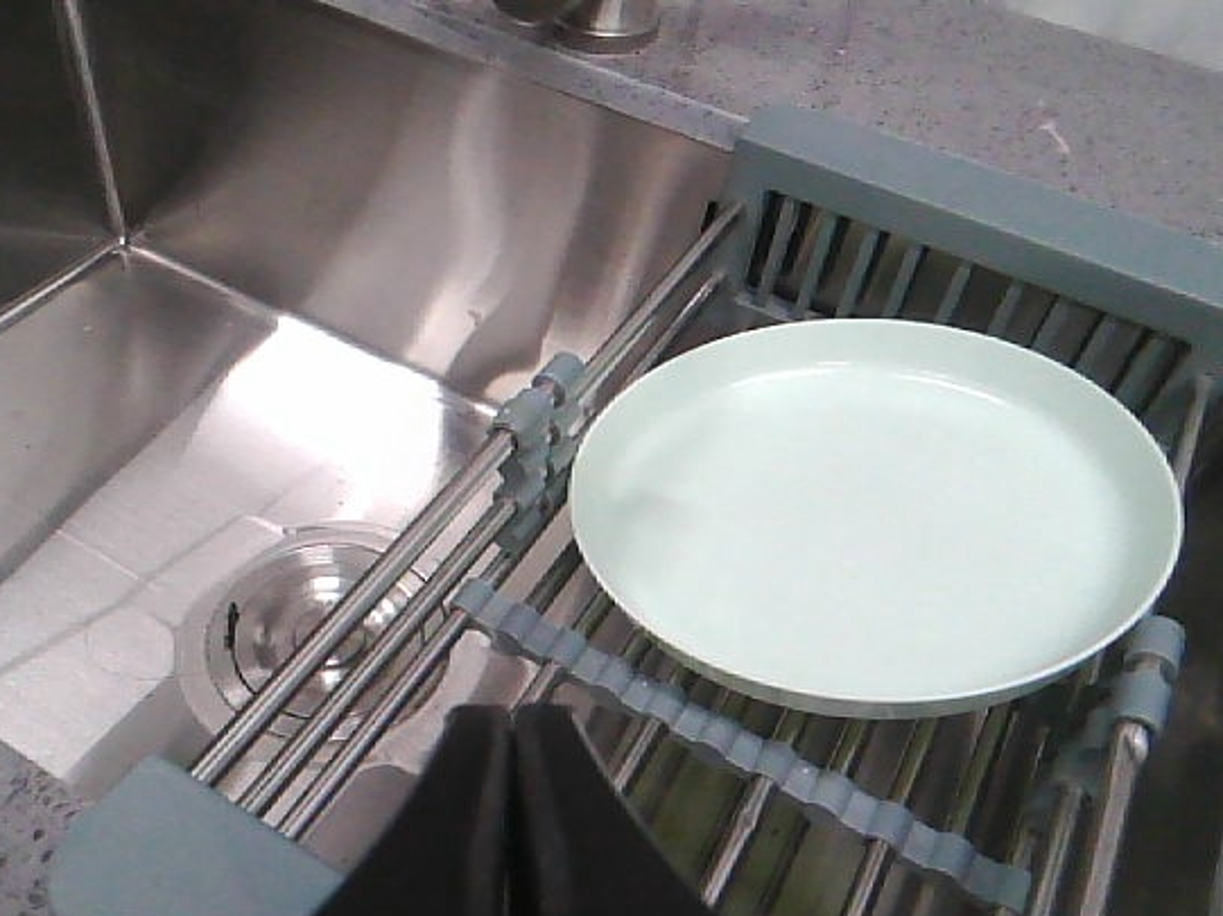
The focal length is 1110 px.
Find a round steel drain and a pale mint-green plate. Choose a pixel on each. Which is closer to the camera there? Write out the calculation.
Round steel drain: pixel (281, 623), depth ≈ 48.7 cm
Pale mint-green plate: pixel (878, 505), depth ≈ 35.6 cm
Compare the depths: 35.6 < 48.7
Closer to the camera: pale mint-green plate
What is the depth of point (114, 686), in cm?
46.3
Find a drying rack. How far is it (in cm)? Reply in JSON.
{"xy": [970, 191], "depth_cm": 38.3}
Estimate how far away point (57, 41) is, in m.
0.565
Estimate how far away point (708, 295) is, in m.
0.425
